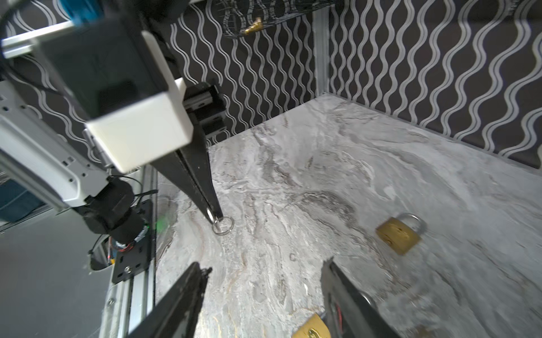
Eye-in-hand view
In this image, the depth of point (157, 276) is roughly 14in.
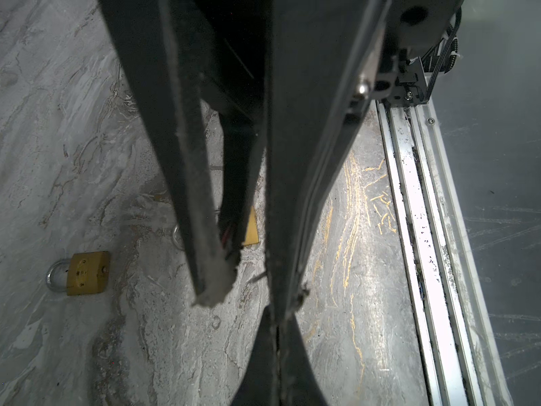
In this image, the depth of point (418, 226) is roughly 12in.
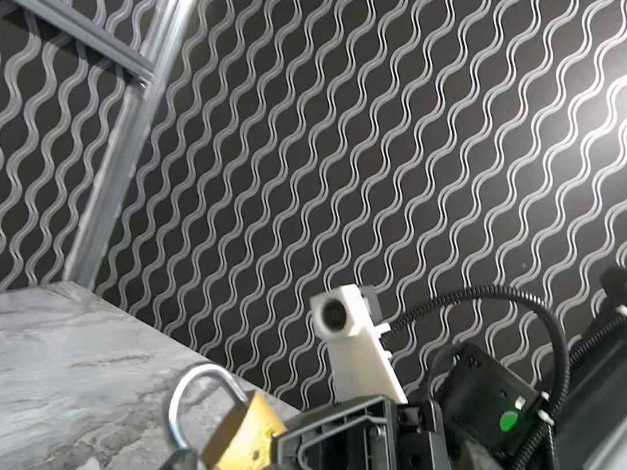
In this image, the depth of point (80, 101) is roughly 26in.
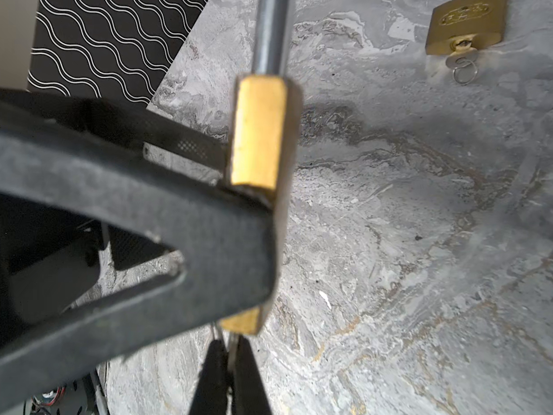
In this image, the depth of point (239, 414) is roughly 3in.
